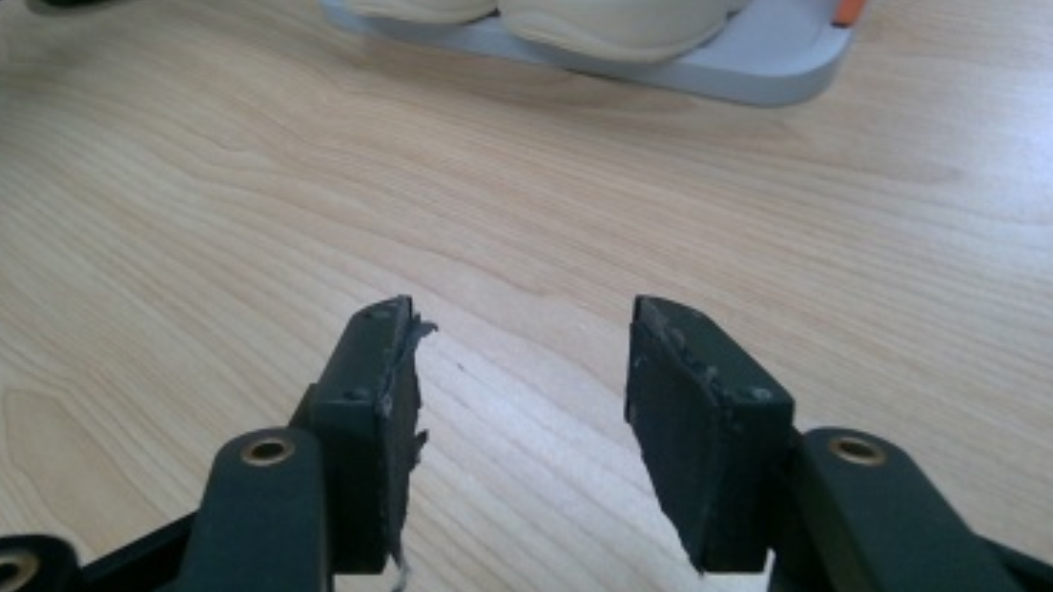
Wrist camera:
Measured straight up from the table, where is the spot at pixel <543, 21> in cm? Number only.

3.3

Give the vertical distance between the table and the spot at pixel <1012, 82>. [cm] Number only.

0.0

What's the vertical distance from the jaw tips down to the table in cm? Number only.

6.2

